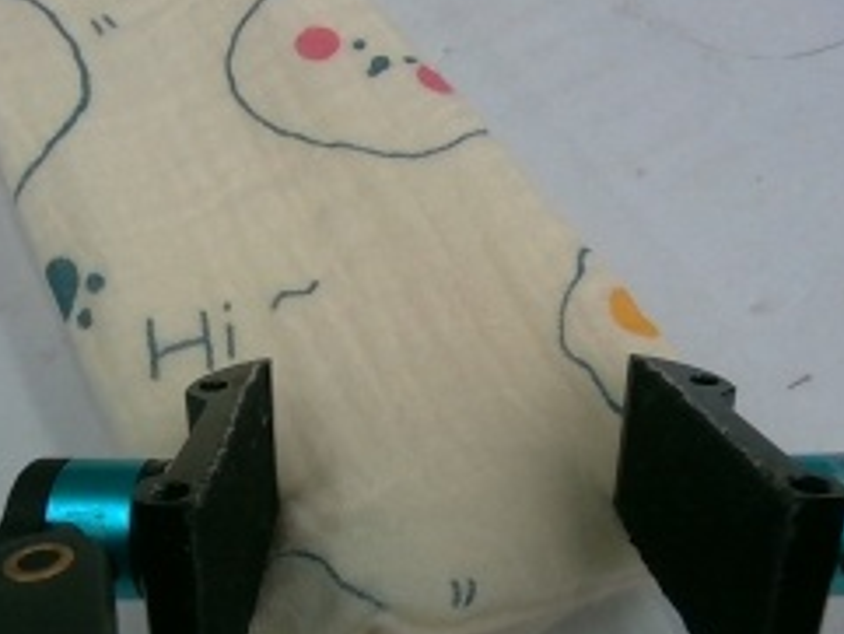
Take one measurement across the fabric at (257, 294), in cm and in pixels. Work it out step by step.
Real span: about 7.4 cm
Edges: (88, 370), (520, 177)
Span in the image = sqrt((520 - 88)^2 + (370 - 177)^2) = 473 px
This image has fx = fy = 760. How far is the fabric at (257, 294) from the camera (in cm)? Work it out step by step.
Distance = focal length * real span / span in the image = 760 * 7.4 / 473 = 11.9 cm
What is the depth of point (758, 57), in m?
0.159
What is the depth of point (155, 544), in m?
0.066
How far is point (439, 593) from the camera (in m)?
0.088
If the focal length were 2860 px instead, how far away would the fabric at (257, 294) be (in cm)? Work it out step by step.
Distance = focal length * real span / span in the image = 2860 * 7.4 / 473 = 44.7 cm
